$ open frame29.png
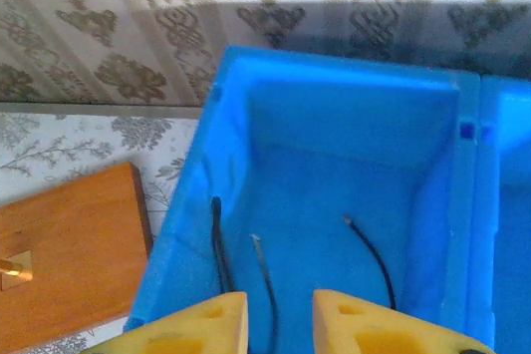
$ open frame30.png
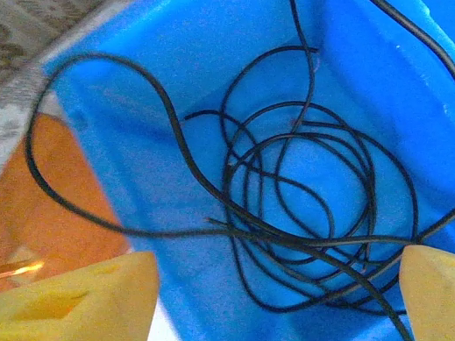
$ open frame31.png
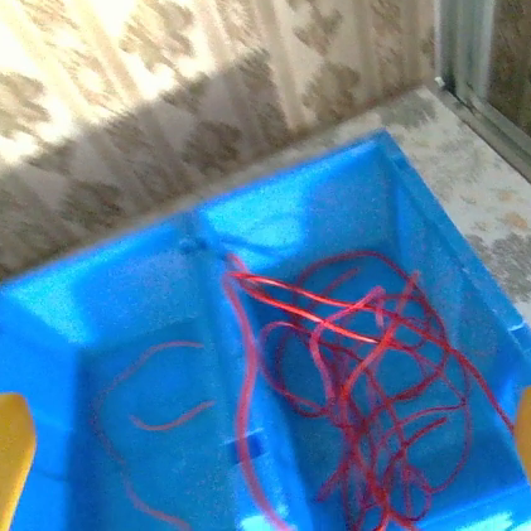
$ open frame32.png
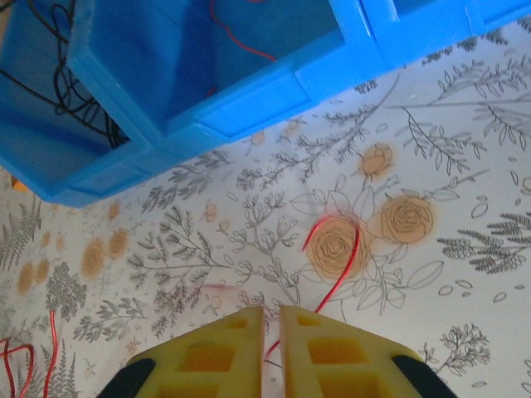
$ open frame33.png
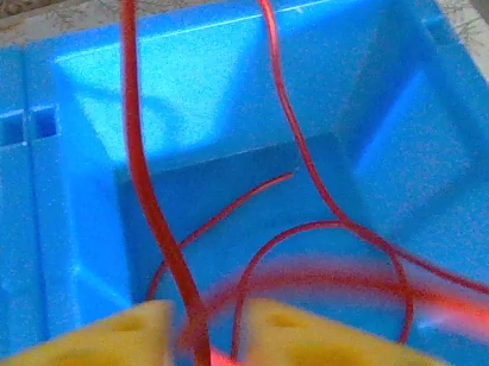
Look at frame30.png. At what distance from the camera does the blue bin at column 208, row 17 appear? roughly 186 mm
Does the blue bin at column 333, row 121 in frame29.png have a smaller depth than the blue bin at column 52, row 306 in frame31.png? yes
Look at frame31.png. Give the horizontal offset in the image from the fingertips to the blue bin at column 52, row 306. 163 mm to the left
